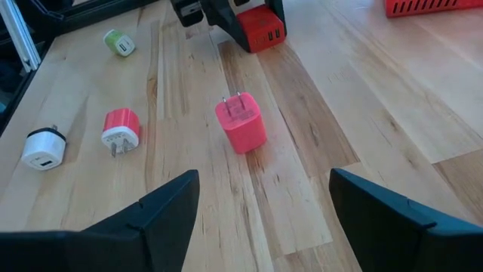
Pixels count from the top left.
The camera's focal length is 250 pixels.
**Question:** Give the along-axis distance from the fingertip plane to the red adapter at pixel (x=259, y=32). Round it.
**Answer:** 22 cm

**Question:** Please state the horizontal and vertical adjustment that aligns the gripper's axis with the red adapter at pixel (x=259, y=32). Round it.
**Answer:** right by 1 cm, then up by 7 cm

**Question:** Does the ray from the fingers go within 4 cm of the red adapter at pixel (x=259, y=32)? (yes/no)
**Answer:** no

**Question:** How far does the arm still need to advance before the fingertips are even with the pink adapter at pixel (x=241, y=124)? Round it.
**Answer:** 9 cm

